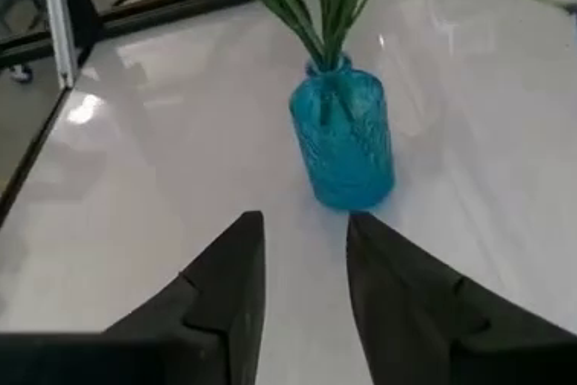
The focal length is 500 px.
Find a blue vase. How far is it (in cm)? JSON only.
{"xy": [339, 118], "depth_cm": 32.2}
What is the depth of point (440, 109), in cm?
42.5
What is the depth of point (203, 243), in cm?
38.5
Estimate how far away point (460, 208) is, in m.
0.345
